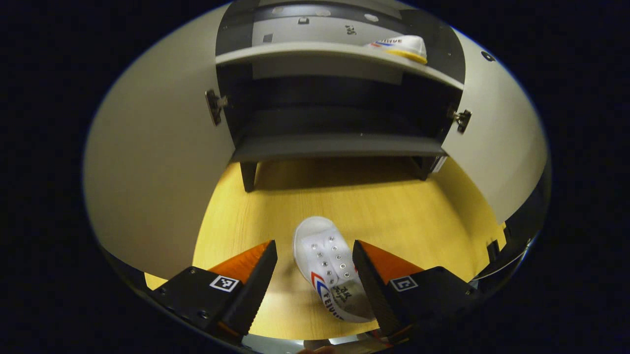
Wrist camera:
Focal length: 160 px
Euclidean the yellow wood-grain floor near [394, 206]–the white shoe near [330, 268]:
8.4 inches
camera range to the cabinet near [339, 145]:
10.8 inches
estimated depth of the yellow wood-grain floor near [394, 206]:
12.4 inches
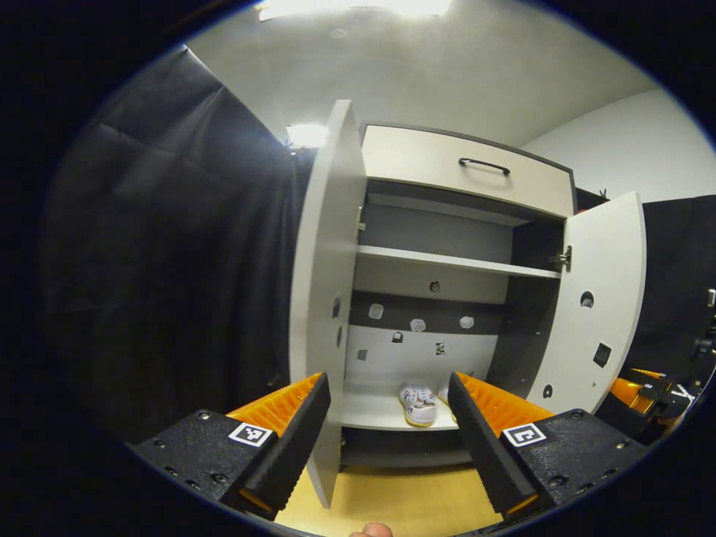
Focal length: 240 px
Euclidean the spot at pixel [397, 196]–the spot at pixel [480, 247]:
13.5 inches
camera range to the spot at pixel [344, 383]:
26.4 inches
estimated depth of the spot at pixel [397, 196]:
22.4 inches
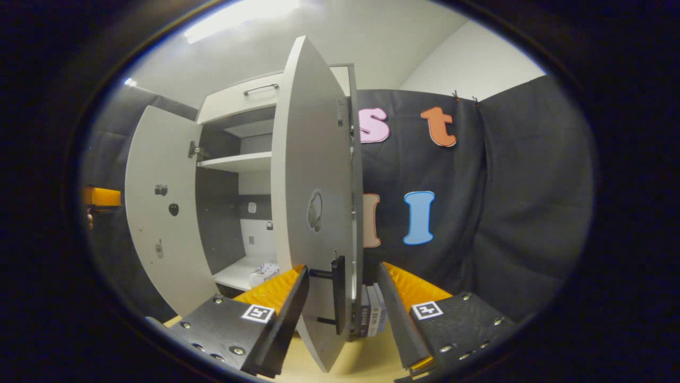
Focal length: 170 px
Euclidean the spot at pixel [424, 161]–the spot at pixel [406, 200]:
9.0 inches
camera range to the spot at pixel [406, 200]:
29.9 inches
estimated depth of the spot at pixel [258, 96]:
14.0 inches
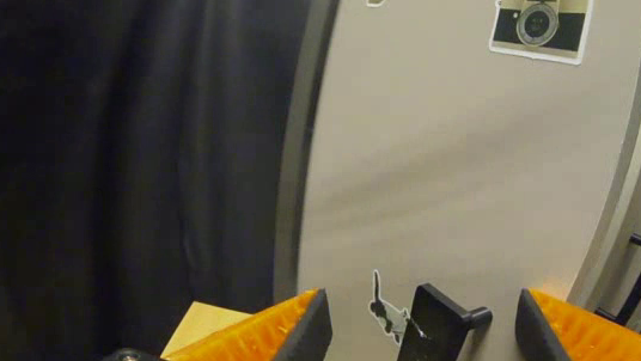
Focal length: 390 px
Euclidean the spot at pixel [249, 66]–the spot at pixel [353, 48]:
23.1 inches
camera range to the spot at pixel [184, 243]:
33.7 inches
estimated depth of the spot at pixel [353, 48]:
8.7 inches
